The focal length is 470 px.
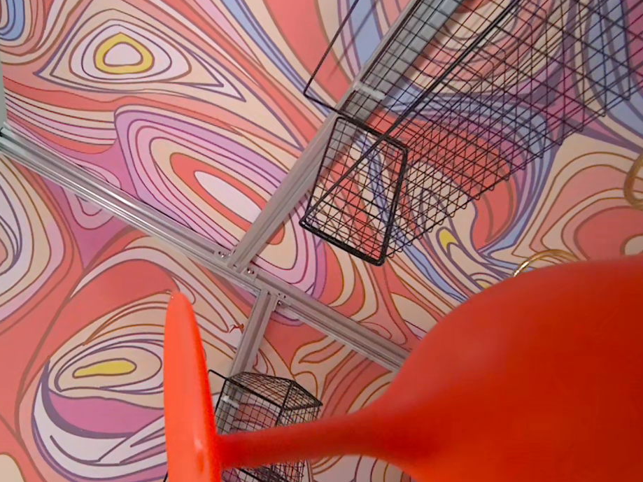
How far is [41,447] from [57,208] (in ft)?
1.251

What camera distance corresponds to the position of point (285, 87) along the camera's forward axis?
0.587m

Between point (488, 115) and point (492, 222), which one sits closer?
point (488, 115)

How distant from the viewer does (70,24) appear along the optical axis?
583 mm

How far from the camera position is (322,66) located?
0.555 m

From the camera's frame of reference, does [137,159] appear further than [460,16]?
Yes

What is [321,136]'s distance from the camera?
0.583m

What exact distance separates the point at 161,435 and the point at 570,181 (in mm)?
640

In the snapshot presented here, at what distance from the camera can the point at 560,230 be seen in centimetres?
64.7

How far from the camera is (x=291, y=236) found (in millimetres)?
803

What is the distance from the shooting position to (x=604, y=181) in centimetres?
58.1

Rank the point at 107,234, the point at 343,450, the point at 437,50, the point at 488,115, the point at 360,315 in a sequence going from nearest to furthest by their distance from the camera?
the point at 343,450
the point at 437,50
the point at 488,115
the point at 107,234
the point at 360,315

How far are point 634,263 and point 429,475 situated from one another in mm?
81

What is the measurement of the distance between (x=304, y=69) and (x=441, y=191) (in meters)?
0.229

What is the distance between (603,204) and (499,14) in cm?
24.8

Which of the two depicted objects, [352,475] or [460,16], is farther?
[352,475]

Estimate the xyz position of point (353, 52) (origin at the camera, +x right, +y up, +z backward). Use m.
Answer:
(0.028, 0.190, -0.535)

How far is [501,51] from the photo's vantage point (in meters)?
0.503

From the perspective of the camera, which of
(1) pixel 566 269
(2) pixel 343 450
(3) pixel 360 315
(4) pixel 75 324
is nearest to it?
(2) pixel 343 450

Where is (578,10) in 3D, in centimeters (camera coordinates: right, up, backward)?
(20.8, 18.0, -46.3)

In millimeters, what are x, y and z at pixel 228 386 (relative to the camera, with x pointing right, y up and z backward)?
(-161, -230, -773)

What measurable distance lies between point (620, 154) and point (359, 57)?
0.275m

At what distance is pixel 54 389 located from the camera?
662 millimetres
